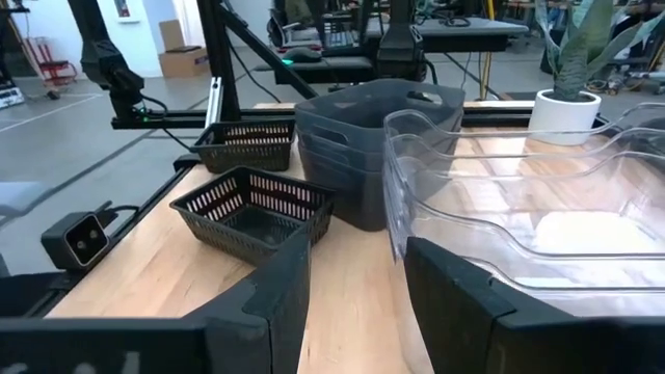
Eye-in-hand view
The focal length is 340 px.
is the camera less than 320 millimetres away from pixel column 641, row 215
No

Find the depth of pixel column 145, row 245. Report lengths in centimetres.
38.4 centimetres

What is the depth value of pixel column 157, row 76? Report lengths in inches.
165.6 inches

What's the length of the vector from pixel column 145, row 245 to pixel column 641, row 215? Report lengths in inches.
23.0 inches

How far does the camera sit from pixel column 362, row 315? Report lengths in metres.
0.291 metres

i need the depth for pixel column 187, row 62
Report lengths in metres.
4.011 metres

